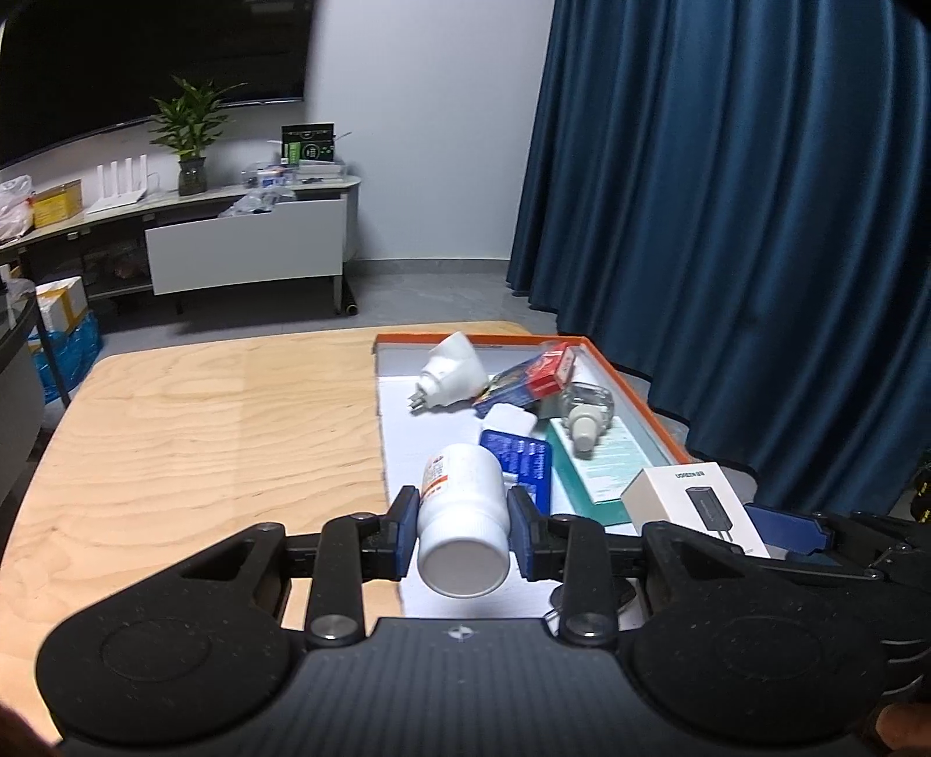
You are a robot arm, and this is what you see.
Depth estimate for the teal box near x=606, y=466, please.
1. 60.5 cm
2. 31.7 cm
2.
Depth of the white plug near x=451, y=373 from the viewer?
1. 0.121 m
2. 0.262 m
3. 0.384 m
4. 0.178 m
3.
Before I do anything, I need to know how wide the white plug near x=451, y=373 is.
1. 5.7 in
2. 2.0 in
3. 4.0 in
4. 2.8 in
4.
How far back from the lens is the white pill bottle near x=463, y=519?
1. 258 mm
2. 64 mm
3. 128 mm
3.
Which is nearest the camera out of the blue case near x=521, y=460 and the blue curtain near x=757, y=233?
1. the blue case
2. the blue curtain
1.
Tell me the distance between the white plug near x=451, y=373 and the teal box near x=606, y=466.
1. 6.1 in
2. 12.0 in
1.
